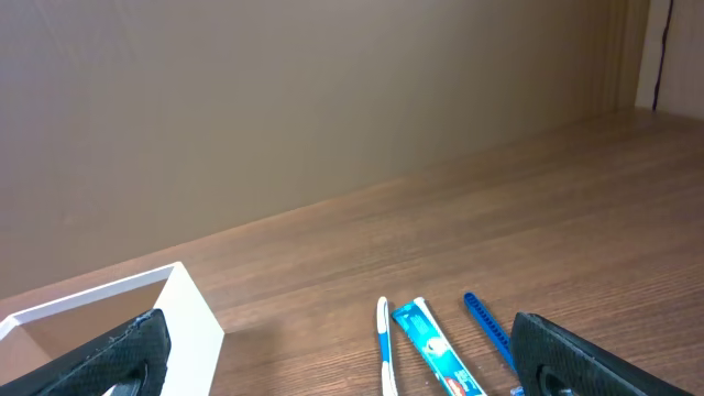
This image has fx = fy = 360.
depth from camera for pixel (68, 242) 62.2 cm.
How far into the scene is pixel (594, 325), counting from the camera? 27.3 cm.
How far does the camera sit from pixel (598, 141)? 53.1 cm.
